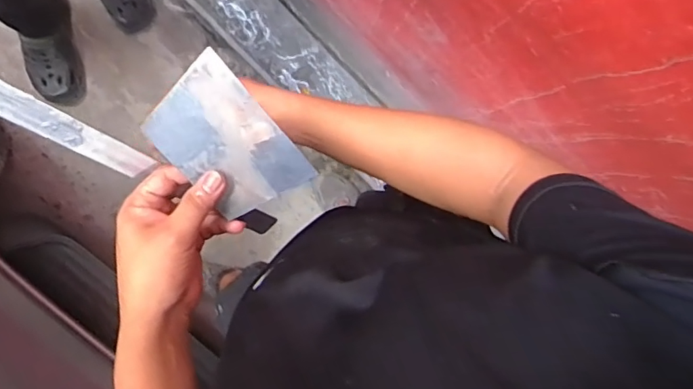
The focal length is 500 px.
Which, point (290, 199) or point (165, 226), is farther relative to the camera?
point (290, 199)

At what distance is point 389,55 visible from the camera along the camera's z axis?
41.78 inches

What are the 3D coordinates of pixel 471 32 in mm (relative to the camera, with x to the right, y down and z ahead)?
(166, -214, 662)

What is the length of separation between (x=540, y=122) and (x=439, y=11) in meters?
0.21

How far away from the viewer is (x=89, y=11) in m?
1.30

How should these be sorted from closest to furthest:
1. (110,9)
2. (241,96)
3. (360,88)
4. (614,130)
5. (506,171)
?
(241,96) < (506,171) < (614,130) < (110,9) < (360,88)

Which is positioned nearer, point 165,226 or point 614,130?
point 165,226

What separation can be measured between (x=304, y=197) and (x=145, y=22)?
1.983 feet

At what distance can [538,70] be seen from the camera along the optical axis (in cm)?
60.0

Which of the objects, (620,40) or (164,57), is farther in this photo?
(164,57)

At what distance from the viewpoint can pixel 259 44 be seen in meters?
1.63

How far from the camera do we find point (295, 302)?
0.39 meters

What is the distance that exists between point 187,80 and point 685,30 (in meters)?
0.36

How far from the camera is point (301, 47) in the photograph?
162.1 centimetres

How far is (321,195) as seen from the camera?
4.311 ft

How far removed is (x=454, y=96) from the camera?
934 mm

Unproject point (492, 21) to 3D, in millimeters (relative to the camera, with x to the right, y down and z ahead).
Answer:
(175, -206, 598)

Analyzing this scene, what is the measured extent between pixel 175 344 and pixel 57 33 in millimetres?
1140

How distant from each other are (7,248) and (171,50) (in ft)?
2.06

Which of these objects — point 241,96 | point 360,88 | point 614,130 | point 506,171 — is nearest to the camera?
point 241,96

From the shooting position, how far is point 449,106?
101.0cm

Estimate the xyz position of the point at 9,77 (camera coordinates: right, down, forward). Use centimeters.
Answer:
(-82.3, -28.6, 123.0)

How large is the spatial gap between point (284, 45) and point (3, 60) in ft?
2.51
